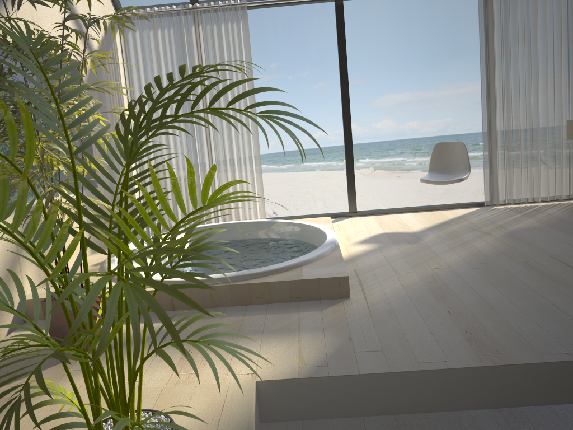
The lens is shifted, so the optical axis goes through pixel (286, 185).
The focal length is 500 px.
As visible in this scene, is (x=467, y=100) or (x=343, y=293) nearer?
(x=343, y=293)

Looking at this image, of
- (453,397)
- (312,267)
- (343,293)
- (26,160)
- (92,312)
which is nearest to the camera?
(26,160)

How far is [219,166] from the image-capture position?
469 centimetres

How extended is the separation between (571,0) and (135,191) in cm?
463

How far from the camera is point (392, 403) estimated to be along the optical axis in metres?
1.90

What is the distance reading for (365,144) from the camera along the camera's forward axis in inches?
588

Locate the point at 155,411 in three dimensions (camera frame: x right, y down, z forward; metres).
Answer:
(-0.35, 0.61, 1.34)

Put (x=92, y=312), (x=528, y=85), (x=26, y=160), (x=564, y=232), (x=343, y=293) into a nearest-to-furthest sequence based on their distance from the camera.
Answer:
(x=26, y=160), (x=92, y=312), (x=343, y=293), (x=564, y=232), (x=528, y=85)

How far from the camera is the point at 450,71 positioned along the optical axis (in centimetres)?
1420

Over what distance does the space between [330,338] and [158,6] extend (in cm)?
367

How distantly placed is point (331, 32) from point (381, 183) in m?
4.73

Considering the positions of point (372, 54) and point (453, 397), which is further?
point (372, 54)

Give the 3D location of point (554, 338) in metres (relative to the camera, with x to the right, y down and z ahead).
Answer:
(1.11, 0.63, 2.05)

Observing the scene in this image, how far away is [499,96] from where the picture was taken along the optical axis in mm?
4555

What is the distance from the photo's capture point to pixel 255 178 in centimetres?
472

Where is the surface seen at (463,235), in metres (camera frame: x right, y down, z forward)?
(1.36, 0.38, 3.79)

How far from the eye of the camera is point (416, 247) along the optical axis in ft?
11.7

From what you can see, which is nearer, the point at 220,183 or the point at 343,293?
the point at 343,293

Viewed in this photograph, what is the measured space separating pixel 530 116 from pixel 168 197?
3459mm

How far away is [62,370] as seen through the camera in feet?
6.98

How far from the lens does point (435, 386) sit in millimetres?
1887

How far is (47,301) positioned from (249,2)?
3.81m

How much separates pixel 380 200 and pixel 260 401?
13.5 metres
